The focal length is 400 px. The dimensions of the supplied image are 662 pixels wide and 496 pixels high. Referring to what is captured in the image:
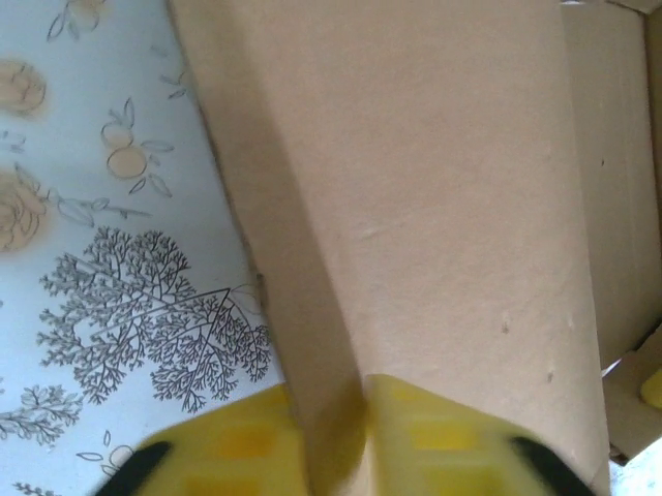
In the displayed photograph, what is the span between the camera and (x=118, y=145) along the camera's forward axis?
14.2 cm

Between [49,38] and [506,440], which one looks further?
[49,38]

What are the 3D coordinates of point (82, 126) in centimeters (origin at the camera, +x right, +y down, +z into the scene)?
(-8.6, -4.2, 13.6)

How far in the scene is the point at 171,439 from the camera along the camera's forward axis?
0.215ft

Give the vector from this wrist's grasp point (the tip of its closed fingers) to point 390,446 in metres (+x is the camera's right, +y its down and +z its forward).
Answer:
(0.007, -0.003, -0.031)

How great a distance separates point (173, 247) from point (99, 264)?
0.081 feet

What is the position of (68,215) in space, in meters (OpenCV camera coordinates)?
(-0.088, -0.011, 0.132)

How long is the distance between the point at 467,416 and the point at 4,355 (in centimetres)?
13.4

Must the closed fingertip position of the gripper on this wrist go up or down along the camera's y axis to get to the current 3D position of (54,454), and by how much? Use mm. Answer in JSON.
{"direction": "down", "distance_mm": 31}

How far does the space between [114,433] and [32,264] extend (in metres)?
0.063

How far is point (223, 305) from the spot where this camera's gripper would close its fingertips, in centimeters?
8.1

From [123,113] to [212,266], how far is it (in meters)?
0.064

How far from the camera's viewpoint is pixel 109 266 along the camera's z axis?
0.138m

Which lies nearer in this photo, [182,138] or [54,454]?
[54,454]

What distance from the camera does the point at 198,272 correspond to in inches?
6.10

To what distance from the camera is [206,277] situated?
15.7cm

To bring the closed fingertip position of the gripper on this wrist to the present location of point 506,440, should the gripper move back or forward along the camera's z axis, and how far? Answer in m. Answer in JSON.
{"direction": "back", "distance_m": 0.031}

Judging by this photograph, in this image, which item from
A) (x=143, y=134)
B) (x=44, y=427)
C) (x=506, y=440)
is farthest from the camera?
(x=143, y=134)

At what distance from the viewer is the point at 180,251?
15.2 centimetres

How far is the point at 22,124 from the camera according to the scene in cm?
12.7

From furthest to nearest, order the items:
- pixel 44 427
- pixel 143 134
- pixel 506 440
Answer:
pixel 143 134, pixel 44 427, pixel 506 440

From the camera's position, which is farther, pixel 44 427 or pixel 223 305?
pixel 223 305

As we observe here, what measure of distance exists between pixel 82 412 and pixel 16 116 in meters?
0.098

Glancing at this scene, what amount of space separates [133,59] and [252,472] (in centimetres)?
14.8

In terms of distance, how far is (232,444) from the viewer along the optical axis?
0.073m

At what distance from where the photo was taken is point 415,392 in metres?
0.081

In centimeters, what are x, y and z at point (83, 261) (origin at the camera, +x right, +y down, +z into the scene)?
(-8.4, 0.4, 13.4)
